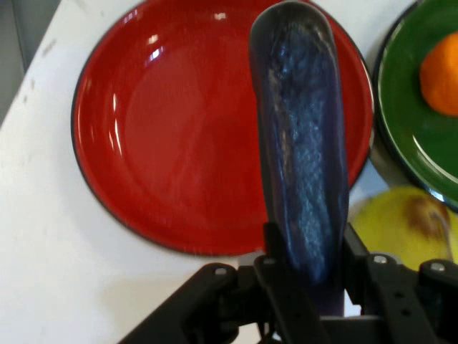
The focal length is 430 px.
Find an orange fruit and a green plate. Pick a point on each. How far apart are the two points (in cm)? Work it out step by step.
Orange fruit: pixel (442, 71), depth ≈ 33.6 cm
Green plate: pixel (401, 99), depth ≈ 36.3 cm
Difference in the image plane ≈ 2.7 cm
Depth difference = 36.3 − 33.6 = 2.7 cm
Distance = √(difference in the image plane² + depth difference²) = √(2.7² + 2.7²) = 3.8 cm
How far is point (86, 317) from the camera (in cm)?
35.3
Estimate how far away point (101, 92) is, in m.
0.38
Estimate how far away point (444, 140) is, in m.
0.36
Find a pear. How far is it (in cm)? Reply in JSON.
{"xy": [408, 226], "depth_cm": 26.8}
